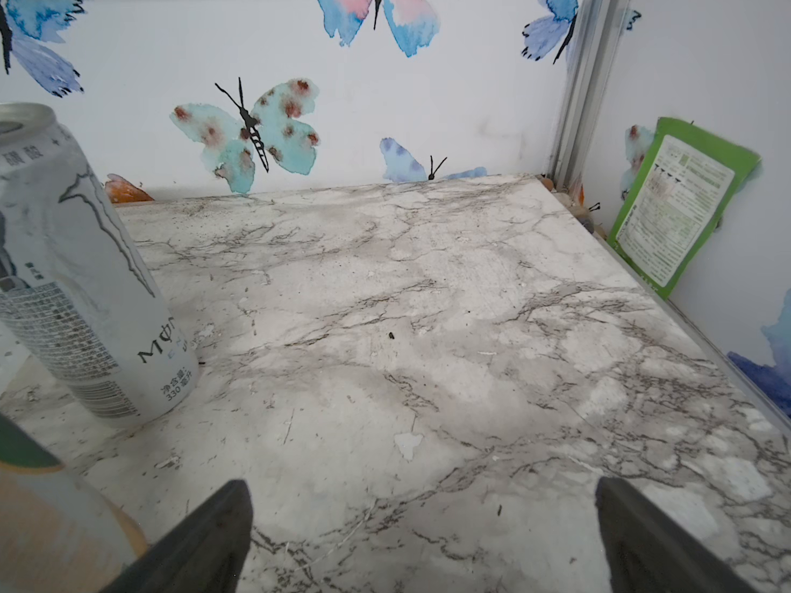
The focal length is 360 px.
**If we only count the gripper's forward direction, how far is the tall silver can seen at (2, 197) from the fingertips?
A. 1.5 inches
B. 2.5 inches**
B.

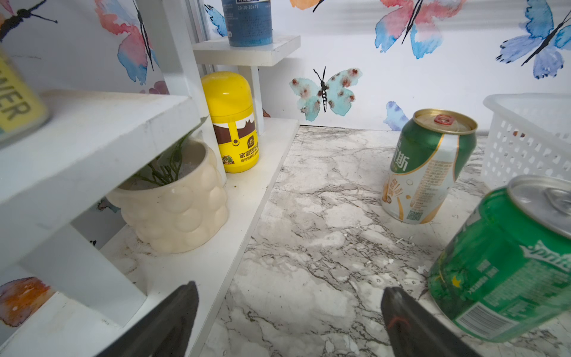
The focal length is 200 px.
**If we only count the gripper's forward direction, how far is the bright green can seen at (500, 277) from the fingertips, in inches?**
0.9 inches

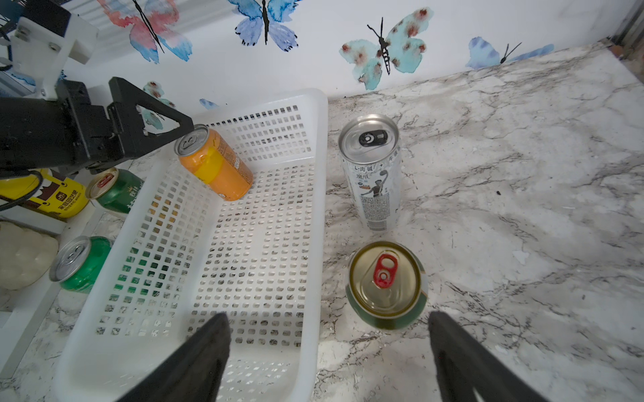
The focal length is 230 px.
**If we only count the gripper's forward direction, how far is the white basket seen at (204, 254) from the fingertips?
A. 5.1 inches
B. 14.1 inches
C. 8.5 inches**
C.

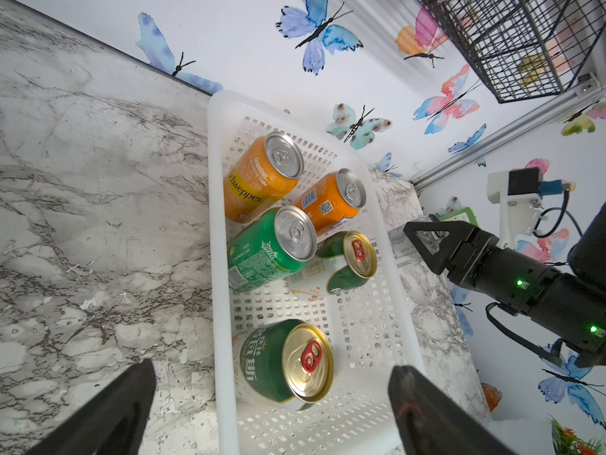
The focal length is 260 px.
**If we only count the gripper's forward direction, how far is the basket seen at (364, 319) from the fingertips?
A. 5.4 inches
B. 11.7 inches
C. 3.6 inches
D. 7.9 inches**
D.

